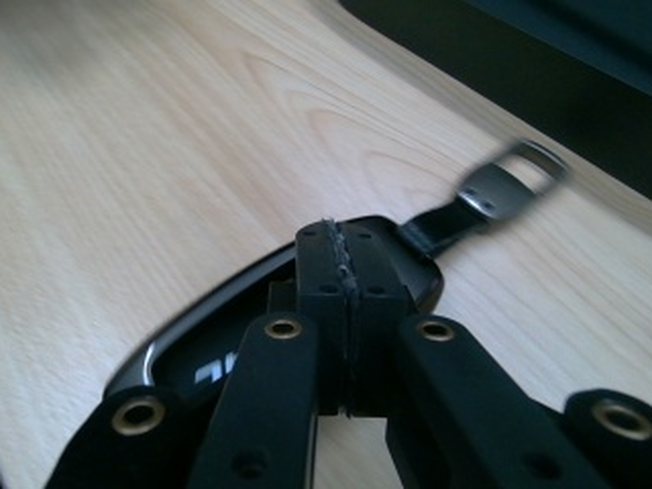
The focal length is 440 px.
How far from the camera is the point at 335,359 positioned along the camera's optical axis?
78mm

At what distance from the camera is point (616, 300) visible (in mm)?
129

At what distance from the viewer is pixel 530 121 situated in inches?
6.51

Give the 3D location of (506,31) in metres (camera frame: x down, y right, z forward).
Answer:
(-0.072, 0.060, 0.153)

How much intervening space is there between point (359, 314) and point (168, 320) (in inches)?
2.55

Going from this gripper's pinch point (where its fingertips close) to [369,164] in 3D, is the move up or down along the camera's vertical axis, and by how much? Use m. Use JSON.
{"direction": "up", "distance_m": 0.034}

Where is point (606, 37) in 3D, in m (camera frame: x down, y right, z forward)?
(-0.087, 0.117, 0.192)

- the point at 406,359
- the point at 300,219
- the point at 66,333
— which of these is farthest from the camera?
the point at 300,219

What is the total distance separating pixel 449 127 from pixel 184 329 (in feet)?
0.394

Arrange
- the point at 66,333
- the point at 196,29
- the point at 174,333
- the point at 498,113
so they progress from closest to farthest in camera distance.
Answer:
the point at 174,333, the point at 66,333, the point at 498,113, the point at 196,29

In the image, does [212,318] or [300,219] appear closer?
[212,318]

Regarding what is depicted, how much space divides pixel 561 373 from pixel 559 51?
98 mm

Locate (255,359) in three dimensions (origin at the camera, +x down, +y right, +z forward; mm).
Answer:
(17, -10, 63)

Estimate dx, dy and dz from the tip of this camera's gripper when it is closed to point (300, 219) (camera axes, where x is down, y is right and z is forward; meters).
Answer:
(-0.015, -0.010, 0.030)

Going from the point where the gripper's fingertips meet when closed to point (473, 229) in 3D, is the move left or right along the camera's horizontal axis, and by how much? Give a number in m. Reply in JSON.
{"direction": "right", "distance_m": 0.043}

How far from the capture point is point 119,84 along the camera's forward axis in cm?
17.8

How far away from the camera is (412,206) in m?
0.146

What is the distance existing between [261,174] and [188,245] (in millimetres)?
36

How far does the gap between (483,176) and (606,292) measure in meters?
0.047

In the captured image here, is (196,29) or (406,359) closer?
(406,359)

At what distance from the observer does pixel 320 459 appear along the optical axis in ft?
0.343

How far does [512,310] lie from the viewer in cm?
12.7

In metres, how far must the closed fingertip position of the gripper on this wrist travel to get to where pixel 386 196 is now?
0.045

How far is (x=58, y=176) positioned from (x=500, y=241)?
0.151 metres

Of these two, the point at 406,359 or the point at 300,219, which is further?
the point at 300,219

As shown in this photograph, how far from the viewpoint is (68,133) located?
162 mm

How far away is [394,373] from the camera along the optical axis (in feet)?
0.250
